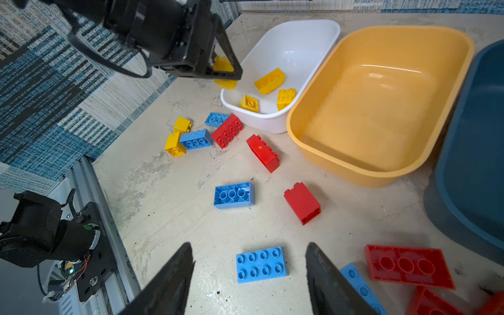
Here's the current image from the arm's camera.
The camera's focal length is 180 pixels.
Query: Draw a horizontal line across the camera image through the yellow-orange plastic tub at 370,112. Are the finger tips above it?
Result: No.
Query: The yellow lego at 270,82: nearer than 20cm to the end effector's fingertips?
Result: No.
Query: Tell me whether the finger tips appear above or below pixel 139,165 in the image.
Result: Below.
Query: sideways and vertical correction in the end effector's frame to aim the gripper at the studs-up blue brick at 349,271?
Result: Right: 11.1cm / down: 10.9cm.
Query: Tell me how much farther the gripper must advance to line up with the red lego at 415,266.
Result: About 5.3cm.
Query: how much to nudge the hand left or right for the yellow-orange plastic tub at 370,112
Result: Right: 19.9cm.
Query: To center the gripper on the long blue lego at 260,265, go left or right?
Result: Right.
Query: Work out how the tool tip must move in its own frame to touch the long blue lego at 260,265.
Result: Right: 1.3cm / down: 13.3cm / forward: 8.5cm.
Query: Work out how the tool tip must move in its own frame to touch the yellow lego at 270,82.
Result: Right: 4.4cm / up: 5.0cm / forward: 35.0cm.
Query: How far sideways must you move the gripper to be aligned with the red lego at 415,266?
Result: Right: 16.9cm.
